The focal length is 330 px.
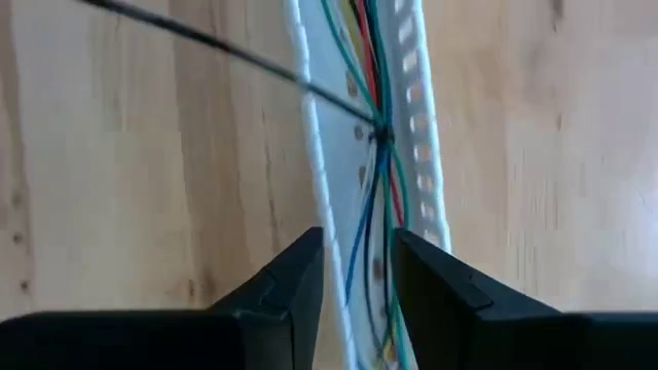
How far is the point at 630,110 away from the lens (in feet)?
0.578

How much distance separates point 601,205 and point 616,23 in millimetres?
95

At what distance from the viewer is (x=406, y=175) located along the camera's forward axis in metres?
0.176

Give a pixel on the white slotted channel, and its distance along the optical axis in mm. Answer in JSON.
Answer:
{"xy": [427, 176], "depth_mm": 176}

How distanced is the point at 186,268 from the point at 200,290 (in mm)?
14

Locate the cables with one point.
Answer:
(378,156)

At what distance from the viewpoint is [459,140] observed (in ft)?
0.573

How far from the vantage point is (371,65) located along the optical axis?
0.169 m

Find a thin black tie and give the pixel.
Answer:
(206, 41)

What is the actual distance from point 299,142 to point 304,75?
0.111ft

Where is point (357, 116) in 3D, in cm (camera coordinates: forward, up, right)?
(17.2, 3.6, 1.5)

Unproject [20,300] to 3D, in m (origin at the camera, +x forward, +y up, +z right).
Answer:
(0.177, -0.061, -0.165)

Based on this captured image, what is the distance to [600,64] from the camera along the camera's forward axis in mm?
173

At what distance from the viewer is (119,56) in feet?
0.545

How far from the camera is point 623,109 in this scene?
0.577 ft

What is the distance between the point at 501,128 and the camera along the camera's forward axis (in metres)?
0.175

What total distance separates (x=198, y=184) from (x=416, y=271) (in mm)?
129
